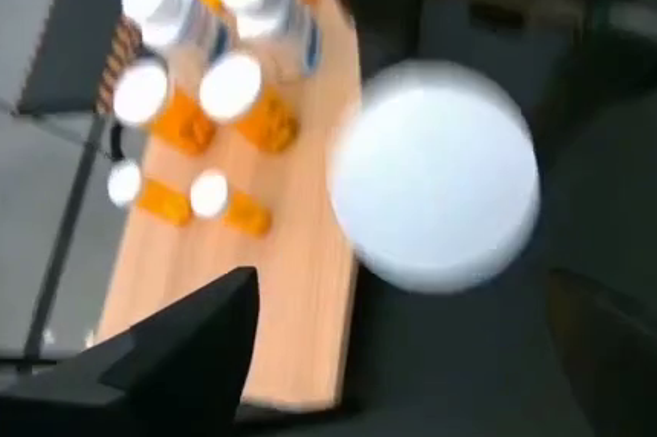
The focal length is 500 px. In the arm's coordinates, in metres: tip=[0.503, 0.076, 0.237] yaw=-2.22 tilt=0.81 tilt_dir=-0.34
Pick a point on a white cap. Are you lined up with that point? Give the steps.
White cap: pixel (141, 92)
Where the gripper would land if it went straight down: (485, 379)
Error right in the image ≈ -0.199 m
Error up in the image ≈ 0.181 m
Image right, in the arm's axes = (cos(yaw), sin(yaw)) = (cos(-2.22), sin(-2.22)) = (-0.605, -0.797)
Image up, in the arm's axes = (-sin(yaw), cos(yaw)) = (0.797, -0.605)
Move = error right * image right + error up * image up = -0.199 * (-0.605, -0.797) + 0.181 * (0.797, -0.605) = (0.265, 0.049) m
Goal = tip + move = (0.503, 0.076) + (0.265, 0.049) = (0.768, 0.125) m
Distance to move = sqrt(0.265^2 + 0.049^2) = 0.269 m
Lined up (within 0.02 m)? 0.269 >= 0.02, so no
